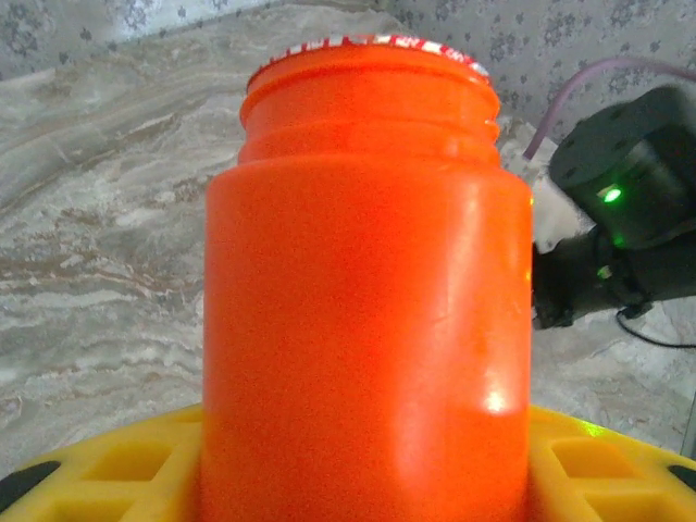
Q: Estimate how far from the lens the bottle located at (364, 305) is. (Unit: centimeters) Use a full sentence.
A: The distance from the camera to the bottle located at (364, 305) is 5.1cm.
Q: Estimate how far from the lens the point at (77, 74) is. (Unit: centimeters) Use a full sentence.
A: The distance from the camera to the point at (77, 74) is 42.8cm.
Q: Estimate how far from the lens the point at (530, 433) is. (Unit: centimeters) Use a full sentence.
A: The distance from the camera to the point at (530, 433) is 6.9cm.
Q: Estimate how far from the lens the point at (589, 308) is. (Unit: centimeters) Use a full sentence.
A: The distance from the camera to the point at (589, 308) is 29.4cm.
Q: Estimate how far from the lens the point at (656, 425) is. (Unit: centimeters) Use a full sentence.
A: The distance from the camera to the point at (656, 425) is 41.4cm.
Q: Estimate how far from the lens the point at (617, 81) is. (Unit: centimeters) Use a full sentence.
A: The distance from the camera to the point at (617, 81) is 59.1cm.
